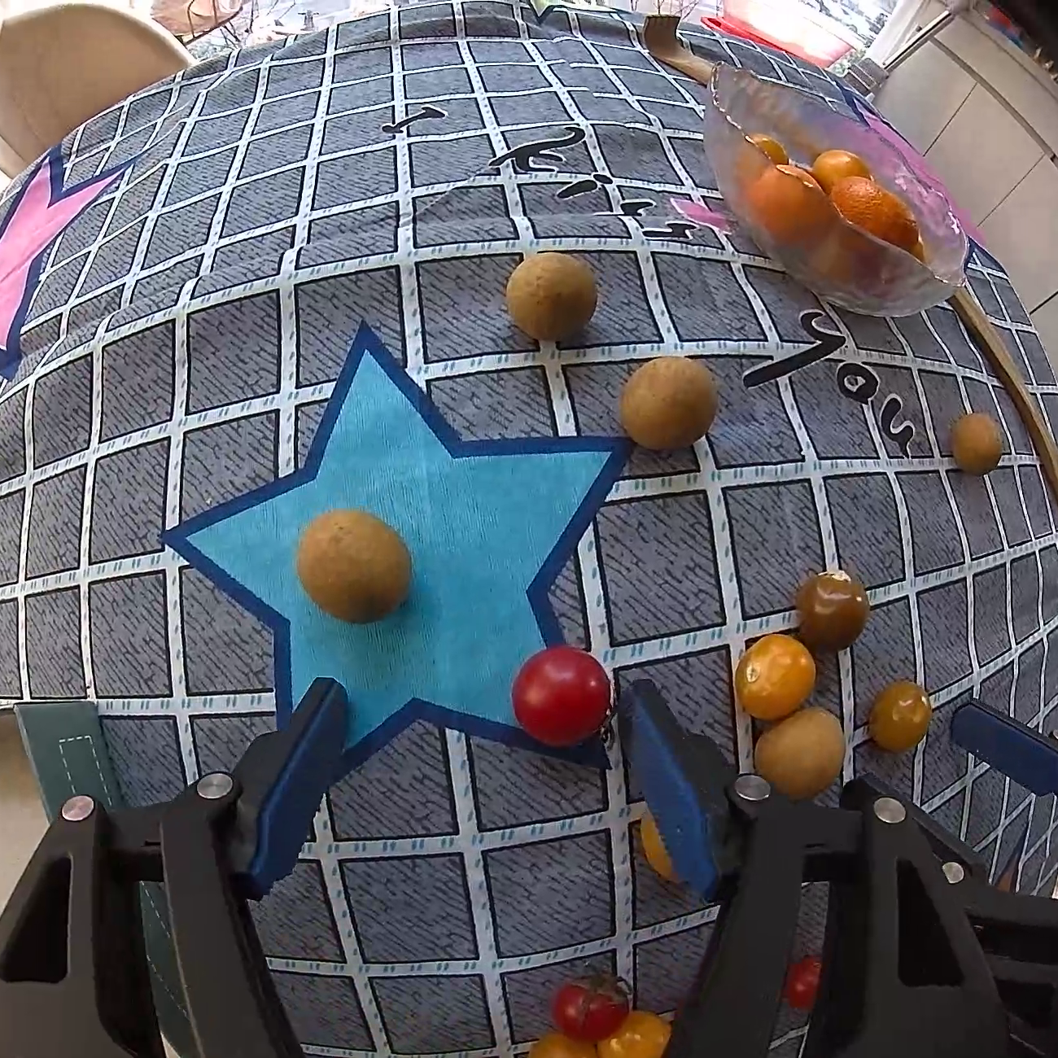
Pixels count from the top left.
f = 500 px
Estimate the red cherry tomato at 561,696's real width, not how big it looks in the image. I need it in cm. Reply in plain English.
From the image, the width of the red cherry tomato at 561,696 is estimated at 2.3 centimetres.

Give the depth of the grey checked cloth at 150,456 relative to the camera. I need it in cm. Reply in plain English.
The estimated depth of the grey checked cloth at 150,456 from the camera is 13.5 centimetres.

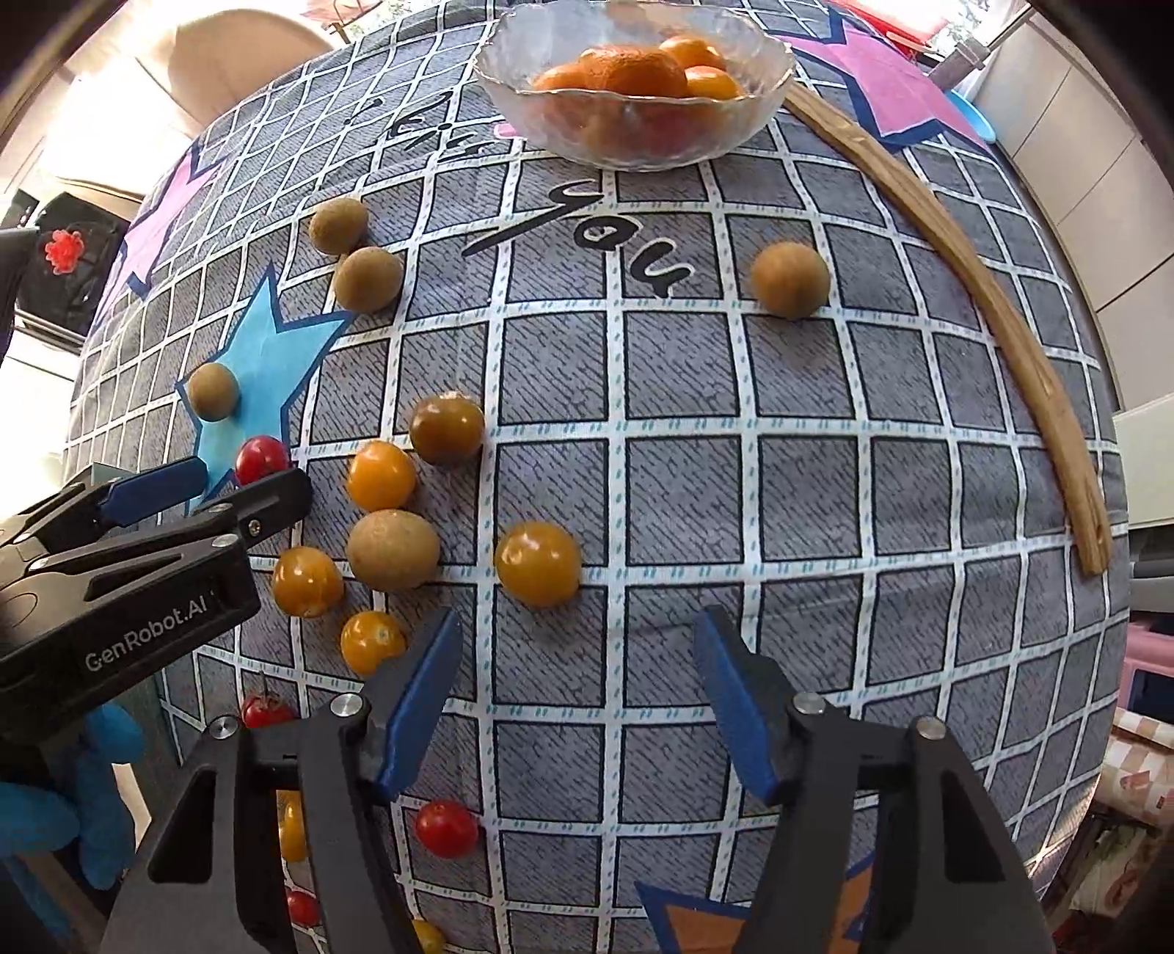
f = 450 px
Estimate the yellow tomato at 538,563's real width, not how big it looks in the image. I need it in cm. Reply in plain English.
From the image, the width of the yellow tomato at 538,563 is estimated at 2.4 centimetres.

Give the depth of the longan at 393,551 relative to the camera. I need it in cm. Reply in plain English.
The estimated depth of the longan at 393,551 from the camera is 11.9 centimetres.

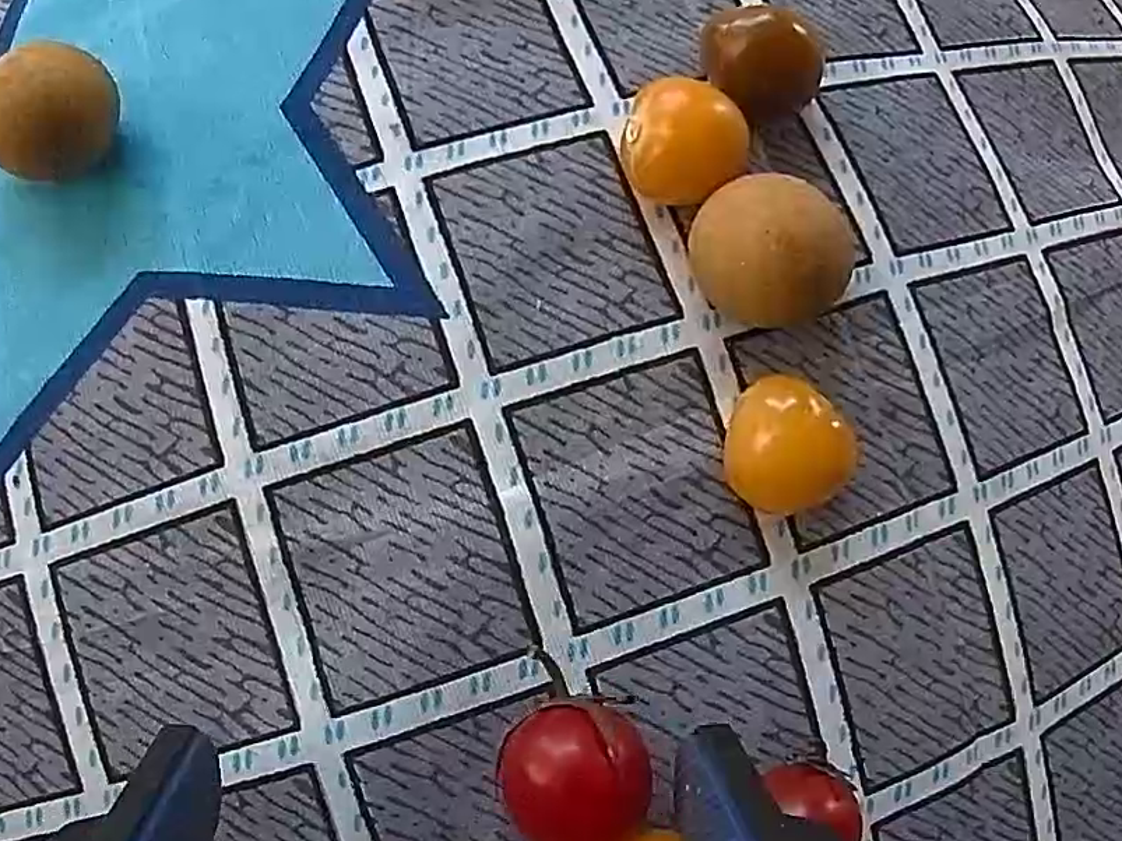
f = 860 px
Estimate the red tomato at 573,781's real width, not how big it looks in the image. I need it in cm. Reply in plain English.
From the image, the width of the red tomato at 573,781 is estimated at 2.3 centimetres.

Give the depth of the grey checked tablecloth at 380,524 relative to the camera. I need it in cm. Reply in plain English.
The estimated depth of the grey checked tablecloth at 380,524 from the camera is 13.4 centimetres.

